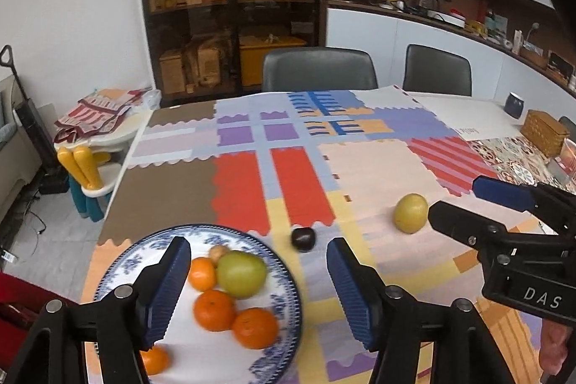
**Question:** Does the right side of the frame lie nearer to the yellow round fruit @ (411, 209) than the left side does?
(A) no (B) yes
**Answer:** (B) yes

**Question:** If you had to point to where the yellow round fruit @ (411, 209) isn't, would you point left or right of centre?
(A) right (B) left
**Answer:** (B) left

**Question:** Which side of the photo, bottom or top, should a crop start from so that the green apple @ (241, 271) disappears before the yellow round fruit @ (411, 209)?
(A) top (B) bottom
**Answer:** (B) bottom

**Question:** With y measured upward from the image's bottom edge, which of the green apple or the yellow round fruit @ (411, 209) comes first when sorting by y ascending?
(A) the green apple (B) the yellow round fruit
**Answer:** (A) the green apple

